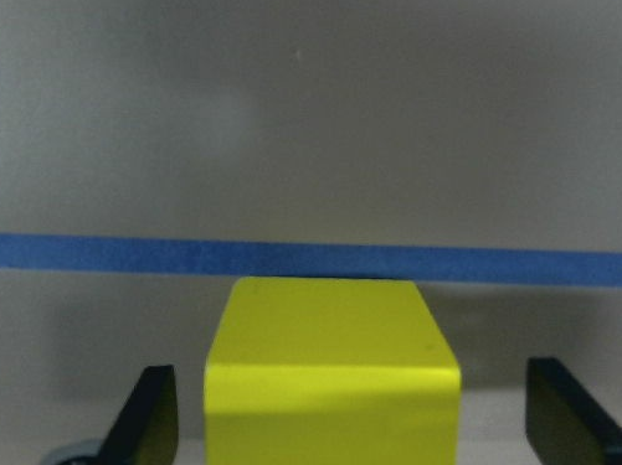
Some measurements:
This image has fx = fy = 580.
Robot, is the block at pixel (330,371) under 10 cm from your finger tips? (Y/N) Y
